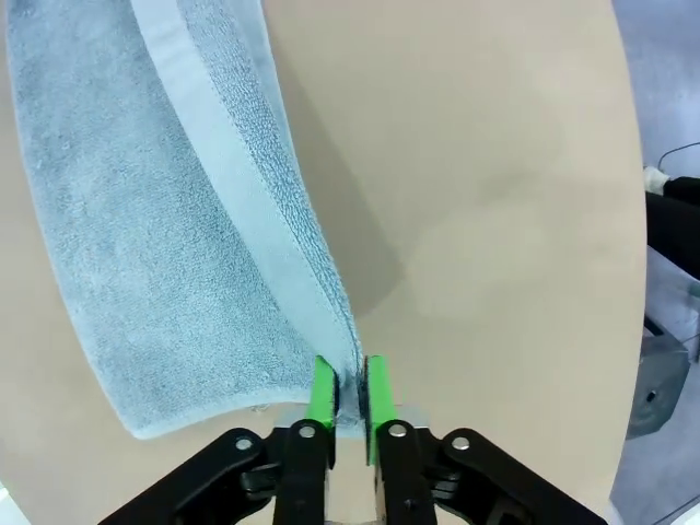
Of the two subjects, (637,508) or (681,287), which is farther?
(637,508)

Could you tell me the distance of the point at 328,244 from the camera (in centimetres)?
19.5

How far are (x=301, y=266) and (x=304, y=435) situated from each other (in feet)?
0.201

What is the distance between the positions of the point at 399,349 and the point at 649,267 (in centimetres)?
140.4

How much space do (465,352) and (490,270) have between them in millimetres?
48

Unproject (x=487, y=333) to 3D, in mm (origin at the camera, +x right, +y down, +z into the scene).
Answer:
(75, 34, 209)

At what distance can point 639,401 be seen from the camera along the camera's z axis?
0.781m

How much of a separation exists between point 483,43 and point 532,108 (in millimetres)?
42

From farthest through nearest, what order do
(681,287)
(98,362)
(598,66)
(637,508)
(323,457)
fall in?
(637,508) → (681,287) → (98,362) → (598,66) → (323,457)

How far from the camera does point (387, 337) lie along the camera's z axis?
8.19 inches

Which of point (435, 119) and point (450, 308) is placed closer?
point (435, 119)

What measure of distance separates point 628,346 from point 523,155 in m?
0.150

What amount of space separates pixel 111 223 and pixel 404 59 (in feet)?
0.580

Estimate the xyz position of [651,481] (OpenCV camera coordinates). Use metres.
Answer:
(1.608, 1.131, 1.443)

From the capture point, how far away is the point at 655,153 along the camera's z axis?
1035 millimetres

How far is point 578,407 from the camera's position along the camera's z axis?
0.226 meters

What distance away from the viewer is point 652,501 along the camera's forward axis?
1.498 metres

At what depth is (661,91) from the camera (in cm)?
97.6

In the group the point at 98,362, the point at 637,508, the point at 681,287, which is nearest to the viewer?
the point at 98,362

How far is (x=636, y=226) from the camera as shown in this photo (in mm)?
195

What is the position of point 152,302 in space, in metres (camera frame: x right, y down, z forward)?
(-0.111, 0.017, 0.201)

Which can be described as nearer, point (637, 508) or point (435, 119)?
point (435, 119)

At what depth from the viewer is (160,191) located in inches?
7.32
